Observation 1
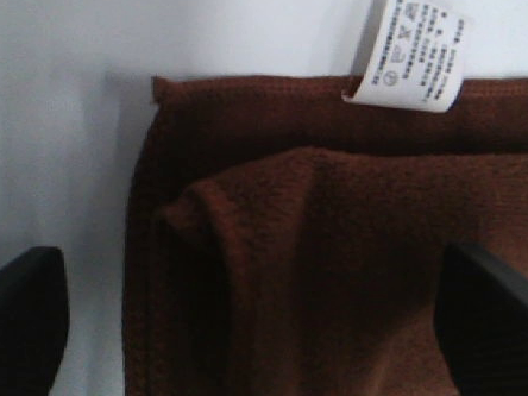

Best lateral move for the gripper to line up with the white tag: right.
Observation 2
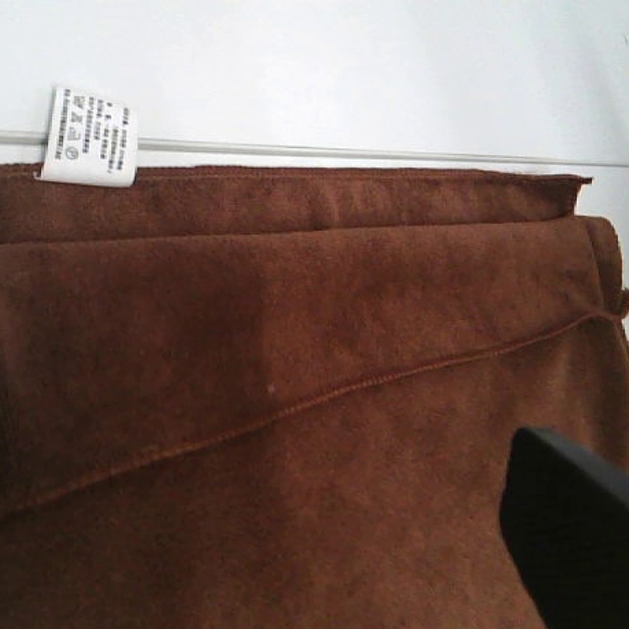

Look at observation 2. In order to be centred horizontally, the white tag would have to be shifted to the right.
